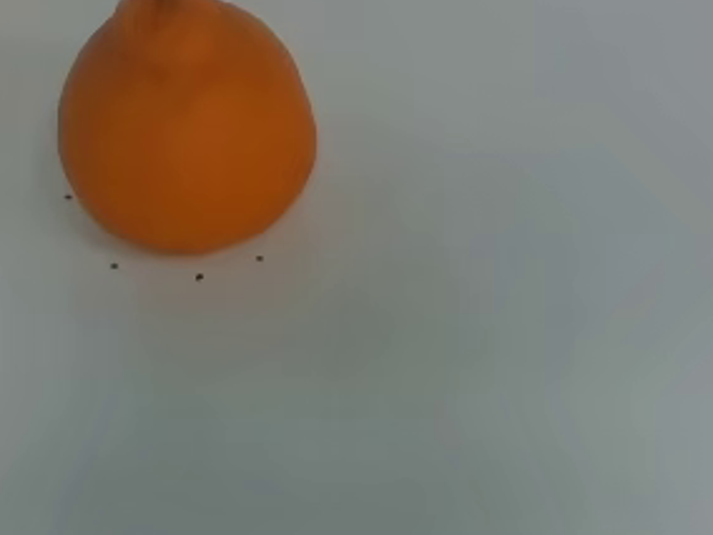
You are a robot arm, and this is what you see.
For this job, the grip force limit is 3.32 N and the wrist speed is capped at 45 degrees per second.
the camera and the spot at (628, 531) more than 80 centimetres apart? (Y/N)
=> N.
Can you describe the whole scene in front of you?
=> A rounded orange object that looks like an orange, with a bump at its top, sits in the upper left of the view. A few small dark specks lie along its lower edge on a plain, pale grey surface. The rest of the surface is empty.
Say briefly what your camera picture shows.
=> It shows a rounded, orange-coloured fruit-like object on a plain grey surface with a few tiny dark marks beside it.
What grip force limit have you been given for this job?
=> 3.32 N
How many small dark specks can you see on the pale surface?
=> Four specks.
